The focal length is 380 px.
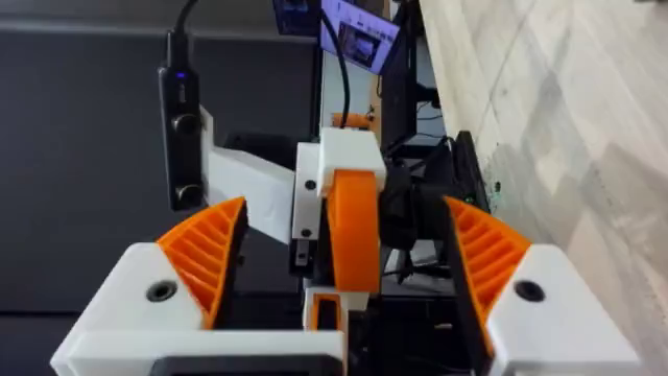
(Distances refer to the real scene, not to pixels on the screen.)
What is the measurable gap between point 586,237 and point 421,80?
737 millimetres

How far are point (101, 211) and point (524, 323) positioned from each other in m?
2.866

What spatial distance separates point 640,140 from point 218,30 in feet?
11.438

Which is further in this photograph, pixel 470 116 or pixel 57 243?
pixel 57 243

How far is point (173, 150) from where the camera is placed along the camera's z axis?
29.6 centimetres

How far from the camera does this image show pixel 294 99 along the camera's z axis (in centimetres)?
287.3

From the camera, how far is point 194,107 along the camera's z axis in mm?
289

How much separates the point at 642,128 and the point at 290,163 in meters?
0.249

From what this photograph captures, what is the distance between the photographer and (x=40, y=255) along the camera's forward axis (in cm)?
234.0

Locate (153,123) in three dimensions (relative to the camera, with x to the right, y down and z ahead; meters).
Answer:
(-1.360, -0.434, 2.812)

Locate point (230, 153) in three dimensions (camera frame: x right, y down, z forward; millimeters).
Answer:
(-86, -24, 304)

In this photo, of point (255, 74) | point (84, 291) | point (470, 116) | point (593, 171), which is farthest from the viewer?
point (255, 74)

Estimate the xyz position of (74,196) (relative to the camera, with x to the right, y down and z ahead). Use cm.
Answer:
(-175.0, 9.5, 252.8)

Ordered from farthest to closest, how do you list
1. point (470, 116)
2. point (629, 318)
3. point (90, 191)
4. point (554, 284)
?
1. point (90, 191)
2. point (470, 116)
3. point (629, 318)
4. point (554, 284)

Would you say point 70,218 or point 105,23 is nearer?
point 70,218

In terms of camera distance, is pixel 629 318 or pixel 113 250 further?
pixel 113 250

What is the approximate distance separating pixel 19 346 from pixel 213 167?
2.603 meters

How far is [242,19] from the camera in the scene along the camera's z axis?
3.281m

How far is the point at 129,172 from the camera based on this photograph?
8.582ft

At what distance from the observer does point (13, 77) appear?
9.907 feet

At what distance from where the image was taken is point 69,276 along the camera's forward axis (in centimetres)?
227.6

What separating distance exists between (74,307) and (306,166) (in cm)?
256.3

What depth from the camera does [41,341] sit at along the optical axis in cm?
210.4
